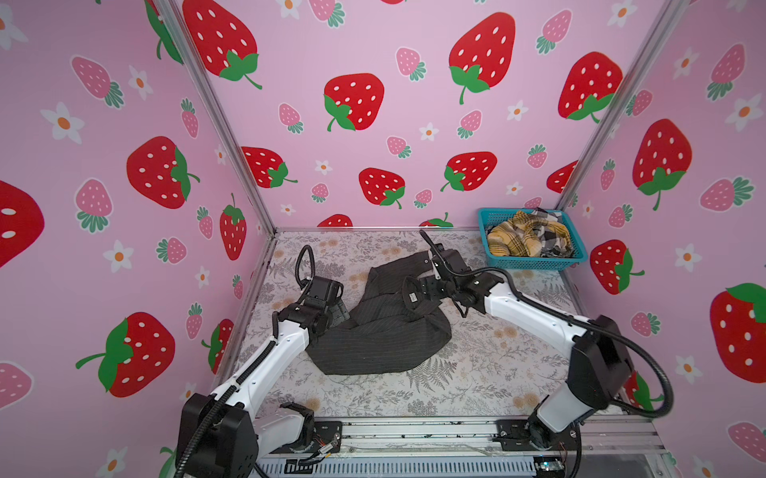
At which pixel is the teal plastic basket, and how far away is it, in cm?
(487, 216), 117.6 cm
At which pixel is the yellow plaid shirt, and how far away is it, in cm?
(501, 238), 105.2 cm
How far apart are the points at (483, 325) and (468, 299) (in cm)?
40.0
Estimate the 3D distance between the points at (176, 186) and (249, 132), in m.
0.317
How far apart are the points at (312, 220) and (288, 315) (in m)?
0.717
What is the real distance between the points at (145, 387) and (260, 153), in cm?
74.0
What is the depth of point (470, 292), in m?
0.611
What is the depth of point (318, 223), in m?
1.254
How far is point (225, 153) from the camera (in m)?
0.947
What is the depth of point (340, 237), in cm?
120.8
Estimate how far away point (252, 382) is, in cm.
45.0
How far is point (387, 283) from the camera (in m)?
1.060
